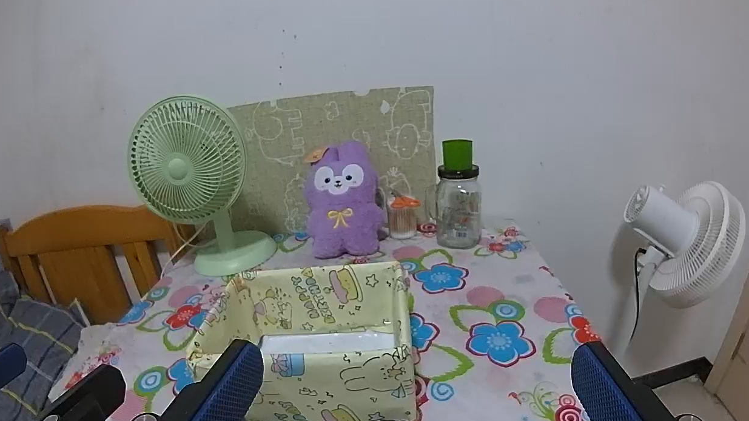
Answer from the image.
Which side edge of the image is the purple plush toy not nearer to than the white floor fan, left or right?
right
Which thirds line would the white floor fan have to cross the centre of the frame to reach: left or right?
left
